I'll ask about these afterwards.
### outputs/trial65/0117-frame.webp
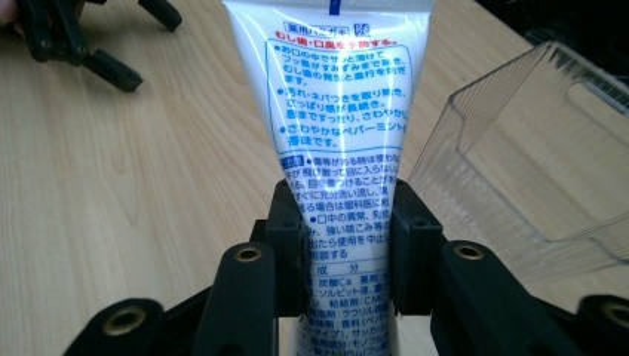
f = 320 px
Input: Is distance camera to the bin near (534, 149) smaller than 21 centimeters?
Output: No.
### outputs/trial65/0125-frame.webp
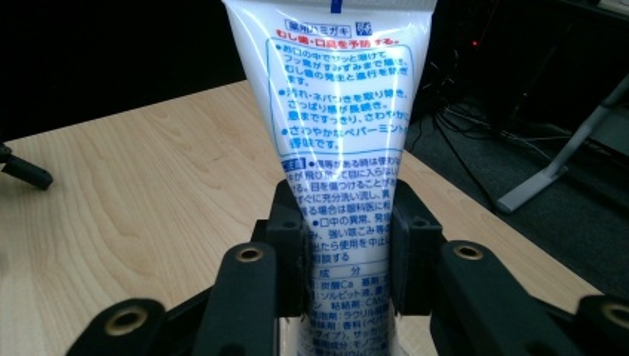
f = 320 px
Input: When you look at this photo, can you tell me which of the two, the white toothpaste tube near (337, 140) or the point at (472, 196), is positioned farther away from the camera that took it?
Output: point at (472, 196)
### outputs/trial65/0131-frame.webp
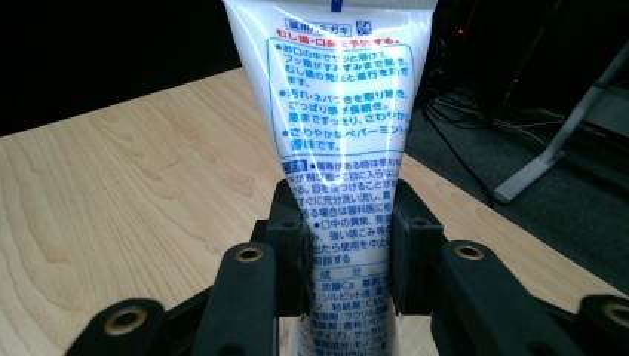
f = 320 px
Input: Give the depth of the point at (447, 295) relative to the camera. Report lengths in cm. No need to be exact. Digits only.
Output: 7
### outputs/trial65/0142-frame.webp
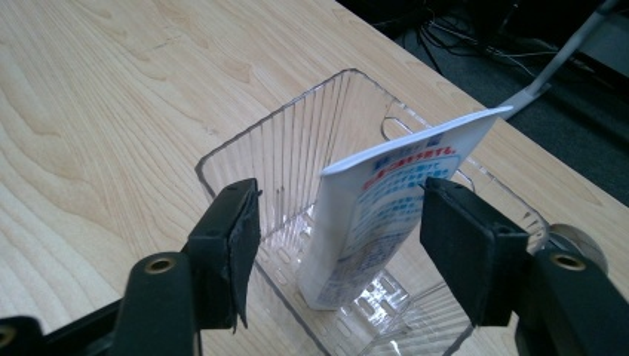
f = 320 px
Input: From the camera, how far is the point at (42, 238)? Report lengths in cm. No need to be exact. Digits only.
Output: 21
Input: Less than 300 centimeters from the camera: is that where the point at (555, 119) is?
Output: Yes.
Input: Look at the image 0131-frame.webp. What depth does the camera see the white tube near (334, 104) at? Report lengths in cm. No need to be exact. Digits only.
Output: 9
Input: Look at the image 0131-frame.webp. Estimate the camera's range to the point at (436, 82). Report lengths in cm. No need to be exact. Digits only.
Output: 177
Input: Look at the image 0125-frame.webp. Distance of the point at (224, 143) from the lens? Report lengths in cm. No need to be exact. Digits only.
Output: 42
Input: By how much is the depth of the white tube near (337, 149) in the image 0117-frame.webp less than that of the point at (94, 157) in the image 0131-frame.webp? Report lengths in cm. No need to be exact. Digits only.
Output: 27
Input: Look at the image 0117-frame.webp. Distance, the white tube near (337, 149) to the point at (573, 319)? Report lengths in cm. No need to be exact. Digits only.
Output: 6
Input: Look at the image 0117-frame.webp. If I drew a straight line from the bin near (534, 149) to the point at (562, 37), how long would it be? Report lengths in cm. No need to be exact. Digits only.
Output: 174
